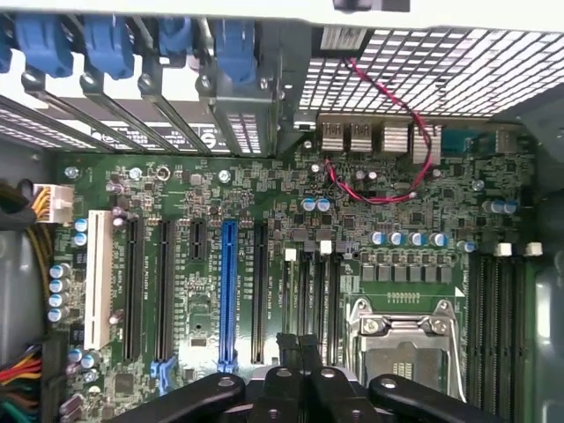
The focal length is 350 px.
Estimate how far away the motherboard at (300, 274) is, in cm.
23.1
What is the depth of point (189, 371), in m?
0.23
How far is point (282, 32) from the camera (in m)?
0.11
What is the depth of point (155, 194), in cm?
23.1
